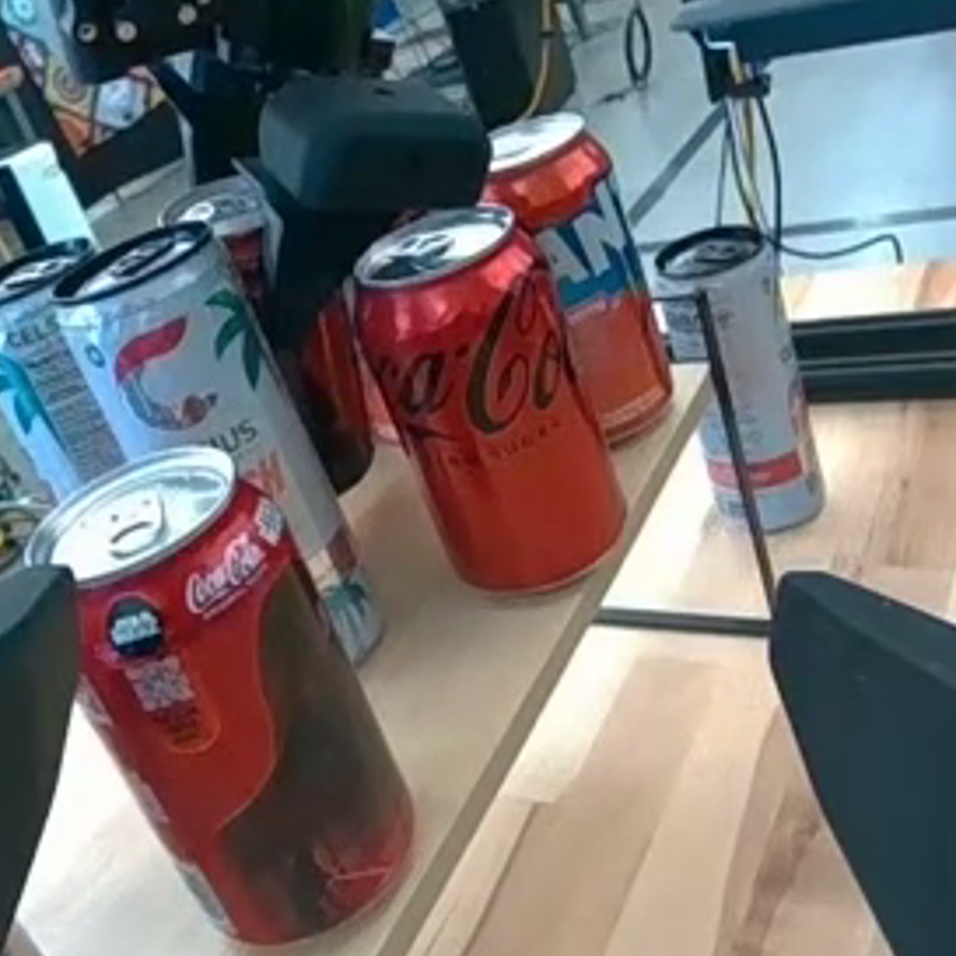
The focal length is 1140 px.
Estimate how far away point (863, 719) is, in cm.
9.1
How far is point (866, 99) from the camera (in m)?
3.488
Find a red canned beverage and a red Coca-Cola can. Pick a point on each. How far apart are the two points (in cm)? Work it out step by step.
Red canned beverage: at (225, 705), depth ≈ 25.7 cm
Red Coca-Cola can: at (460, 316), depth ≈ 34.8 cm
Gap in the image plane ≈ 11.6 cm
Depth gap = 34.8 − 25.7 = 9.1 cm
Total distance = √(gap in the image plane² + depth gap²) = √(11.6² + 9.1²) = 14.7 cm
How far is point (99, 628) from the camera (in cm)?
25.0
